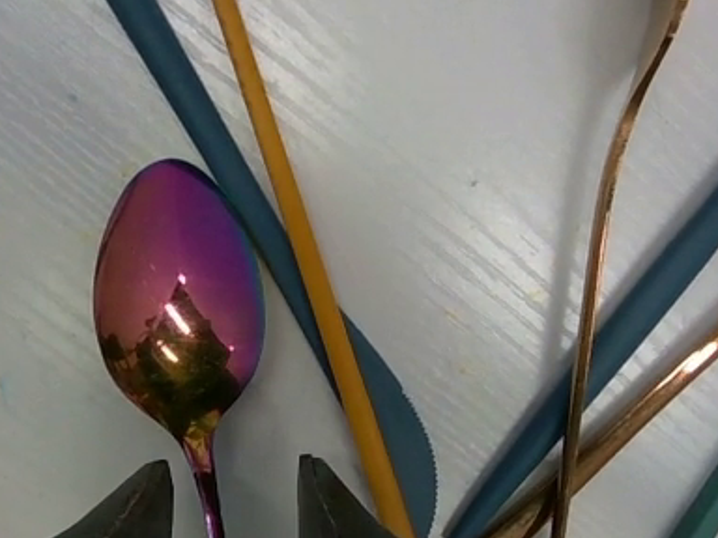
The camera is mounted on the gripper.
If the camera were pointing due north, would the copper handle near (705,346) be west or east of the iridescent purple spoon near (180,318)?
East
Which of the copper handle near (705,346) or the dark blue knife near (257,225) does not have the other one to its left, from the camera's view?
The dark blue knife
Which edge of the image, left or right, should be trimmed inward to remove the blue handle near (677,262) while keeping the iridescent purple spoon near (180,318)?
Right
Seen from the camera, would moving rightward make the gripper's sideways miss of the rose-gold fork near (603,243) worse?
No
